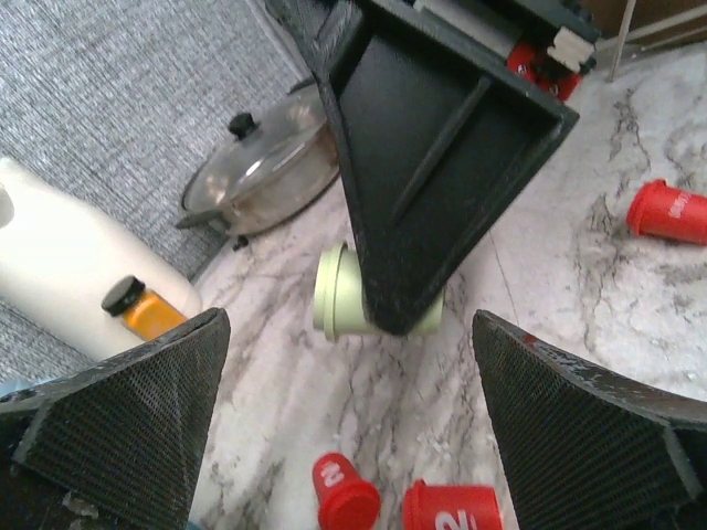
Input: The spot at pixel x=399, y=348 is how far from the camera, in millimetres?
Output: 327 millimetres.
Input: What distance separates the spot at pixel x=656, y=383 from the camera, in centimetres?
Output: 22.0 centimetres.
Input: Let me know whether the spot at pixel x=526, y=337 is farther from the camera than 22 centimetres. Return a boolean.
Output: False
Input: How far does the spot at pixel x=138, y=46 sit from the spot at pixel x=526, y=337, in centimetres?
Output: 69.7 centimetres.
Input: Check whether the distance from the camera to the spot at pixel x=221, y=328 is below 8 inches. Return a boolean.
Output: True
